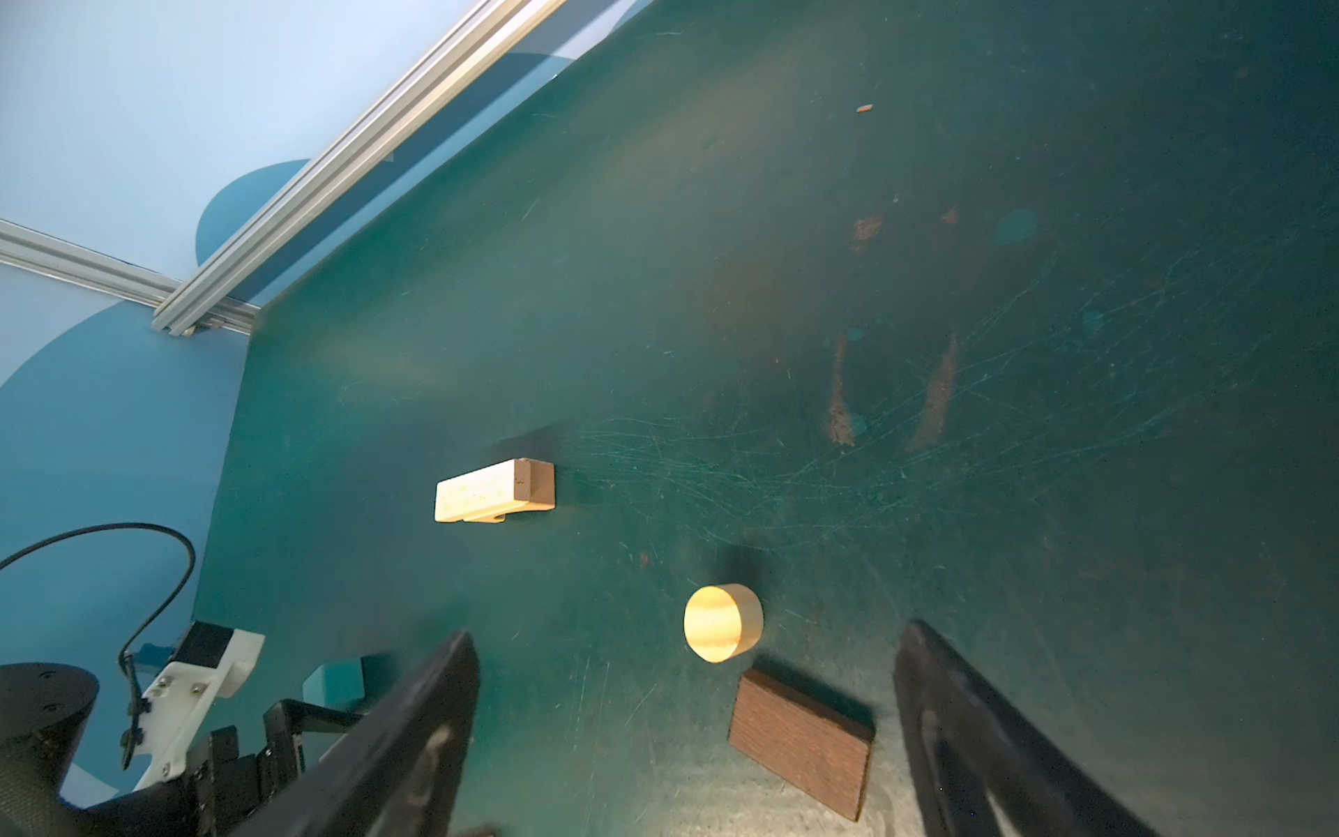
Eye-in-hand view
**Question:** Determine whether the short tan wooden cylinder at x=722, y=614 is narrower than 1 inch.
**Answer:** Nope.

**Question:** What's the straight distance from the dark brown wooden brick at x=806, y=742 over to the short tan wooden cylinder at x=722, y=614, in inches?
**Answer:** 2.3 inches.

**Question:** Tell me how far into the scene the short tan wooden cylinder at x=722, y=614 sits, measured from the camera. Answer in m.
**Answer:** 0.221 meters.

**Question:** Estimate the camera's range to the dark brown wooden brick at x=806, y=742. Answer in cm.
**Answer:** 20.5 centimeters.

